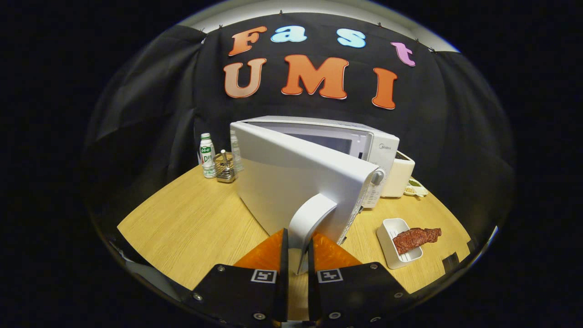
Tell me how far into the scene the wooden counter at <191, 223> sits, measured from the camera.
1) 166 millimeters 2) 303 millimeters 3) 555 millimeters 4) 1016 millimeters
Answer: 2
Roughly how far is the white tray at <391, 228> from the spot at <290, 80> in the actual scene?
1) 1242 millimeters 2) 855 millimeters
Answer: 2
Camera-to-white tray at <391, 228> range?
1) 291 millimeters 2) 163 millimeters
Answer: 1
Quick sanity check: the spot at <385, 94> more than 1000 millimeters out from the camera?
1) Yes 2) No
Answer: 2
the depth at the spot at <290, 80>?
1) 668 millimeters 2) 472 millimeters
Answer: 1
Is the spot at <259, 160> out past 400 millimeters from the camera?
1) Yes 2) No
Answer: 2
